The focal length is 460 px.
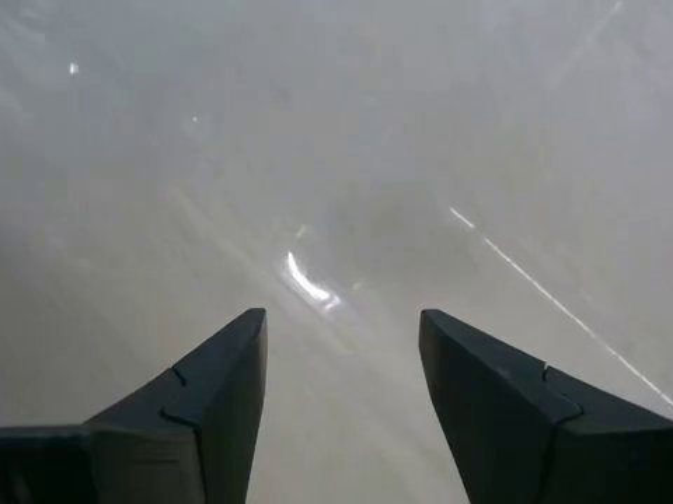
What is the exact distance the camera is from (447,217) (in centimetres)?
28.3

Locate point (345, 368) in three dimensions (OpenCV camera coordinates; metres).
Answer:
(0.005, 0.075, 0.292)

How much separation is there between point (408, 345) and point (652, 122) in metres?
0.191

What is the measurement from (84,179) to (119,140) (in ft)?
0.121

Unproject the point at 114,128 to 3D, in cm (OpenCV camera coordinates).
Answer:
(-14.9, -8.3, 29.7)

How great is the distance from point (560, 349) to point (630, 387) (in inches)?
1.80

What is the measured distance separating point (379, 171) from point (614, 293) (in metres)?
0.157

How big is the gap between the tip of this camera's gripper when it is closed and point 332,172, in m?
0.190

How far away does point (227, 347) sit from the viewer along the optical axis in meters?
0.080

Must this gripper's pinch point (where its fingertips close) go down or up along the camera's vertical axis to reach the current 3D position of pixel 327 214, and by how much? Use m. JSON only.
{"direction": "up", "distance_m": 0.042}

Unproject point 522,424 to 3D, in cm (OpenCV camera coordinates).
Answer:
(2.8, 2.7, 7.1)

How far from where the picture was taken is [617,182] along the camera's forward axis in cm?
27.4

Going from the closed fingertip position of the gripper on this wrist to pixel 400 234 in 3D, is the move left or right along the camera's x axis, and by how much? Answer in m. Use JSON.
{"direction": "right", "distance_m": 0.035}

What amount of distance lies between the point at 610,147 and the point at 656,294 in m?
0.090

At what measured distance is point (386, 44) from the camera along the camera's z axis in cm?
28.0

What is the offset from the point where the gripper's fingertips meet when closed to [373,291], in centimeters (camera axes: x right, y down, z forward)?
(1.9, 0.6, 17.9)

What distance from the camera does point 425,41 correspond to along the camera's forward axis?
0.912 feet

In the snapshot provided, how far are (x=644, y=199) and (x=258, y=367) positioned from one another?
27.3 centimetres

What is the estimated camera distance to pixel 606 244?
0.905ft

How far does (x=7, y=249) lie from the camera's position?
12.10 inches

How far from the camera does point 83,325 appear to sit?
1.000 feet

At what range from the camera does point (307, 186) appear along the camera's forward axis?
0.288m
